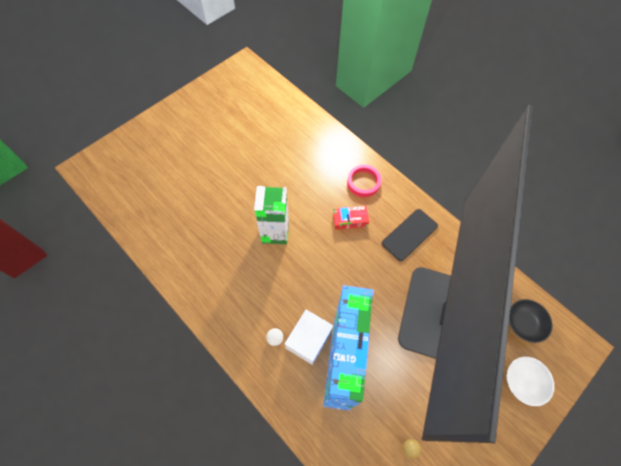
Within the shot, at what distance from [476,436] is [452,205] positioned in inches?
67.28

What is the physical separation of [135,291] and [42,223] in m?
0.611

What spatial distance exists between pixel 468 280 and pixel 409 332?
0.817 feet

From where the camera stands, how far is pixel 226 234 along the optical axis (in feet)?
3.862

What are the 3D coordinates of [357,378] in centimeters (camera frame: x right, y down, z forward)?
(8.2, 25.2, 75.4)

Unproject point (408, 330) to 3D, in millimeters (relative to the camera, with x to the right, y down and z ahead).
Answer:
(241, 240, 1061)

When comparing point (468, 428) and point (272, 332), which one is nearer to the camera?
point (468, 428)

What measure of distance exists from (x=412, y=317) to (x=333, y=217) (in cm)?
33.9

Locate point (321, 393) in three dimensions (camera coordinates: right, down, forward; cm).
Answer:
(2.6, 37.2, 100.8)

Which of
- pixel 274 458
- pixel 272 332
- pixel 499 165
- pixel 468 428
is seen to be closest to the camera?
pixel 468 428

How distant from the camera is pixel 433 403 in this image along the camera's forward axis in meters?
0.881

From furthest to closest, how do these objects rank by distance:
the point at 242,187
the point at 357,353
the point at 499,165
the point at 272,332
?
the point at 242,187
the point at 272,332
the point at 499,165
the point at 357,353

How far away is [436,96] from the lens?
8.199 feet

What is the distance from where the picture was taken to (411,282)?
111.4 cm

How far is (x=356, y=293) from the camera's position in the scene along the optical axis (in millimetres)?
818

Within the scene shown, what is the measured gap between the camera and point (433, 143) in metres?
2.354

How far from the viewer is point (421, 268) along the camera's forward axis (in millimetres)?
1131

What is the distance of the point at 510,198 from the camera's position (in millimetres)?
756

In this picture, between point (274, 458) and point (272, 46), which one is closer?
point (274, 458)

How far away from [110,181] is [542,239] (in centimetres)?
193.2

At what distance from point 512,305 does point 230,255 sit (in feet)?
2.399

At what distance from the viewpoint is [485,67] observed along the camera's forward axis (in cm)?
260.2

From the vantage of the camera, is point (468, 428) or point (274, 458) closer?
point (468, 428)
